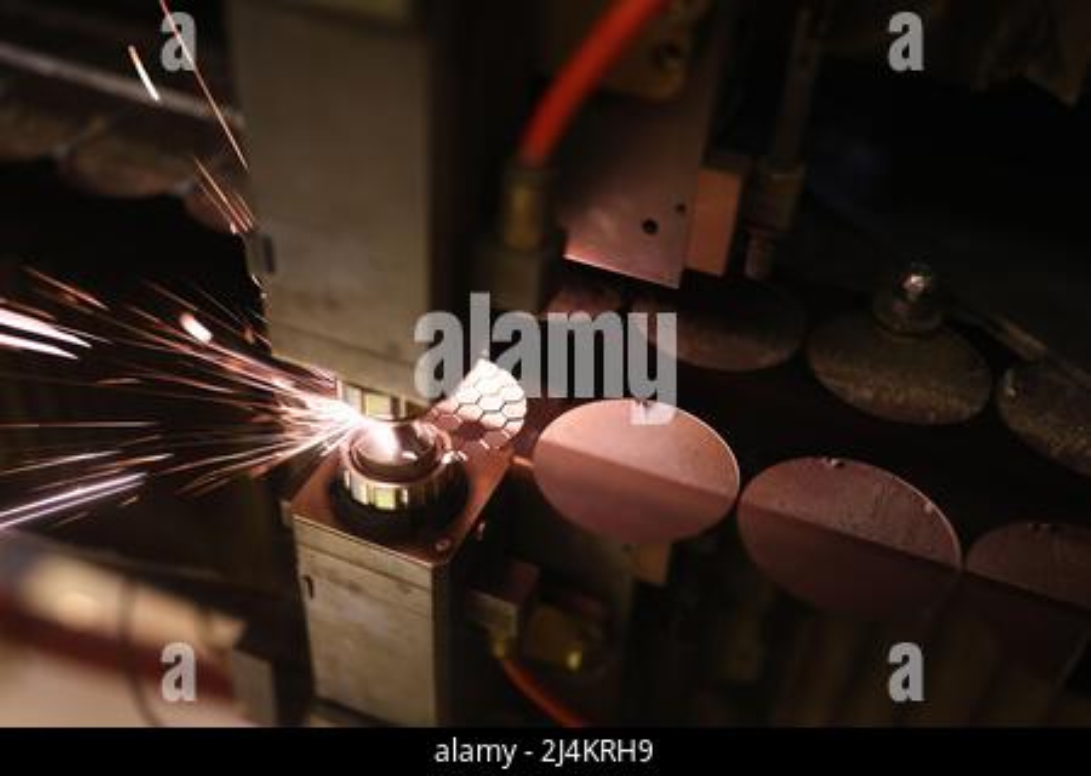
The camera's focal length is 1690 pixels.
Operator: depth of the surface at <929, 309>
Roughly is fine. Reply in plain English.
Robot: Depth: 82 cm.
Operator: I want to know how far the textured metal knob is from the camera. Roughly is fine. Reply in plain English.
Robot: 75 cm, roughly.
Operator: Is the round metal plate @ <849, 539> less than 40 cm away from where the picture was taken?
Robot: No
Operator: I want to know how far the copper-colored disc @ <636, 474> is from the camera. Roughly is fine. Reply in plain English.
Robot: Maybe 80 cm.
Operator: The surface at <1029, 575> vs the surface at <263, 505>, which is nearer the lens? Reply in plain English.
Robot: It looks like the surface at <1029, 575> is nearer.
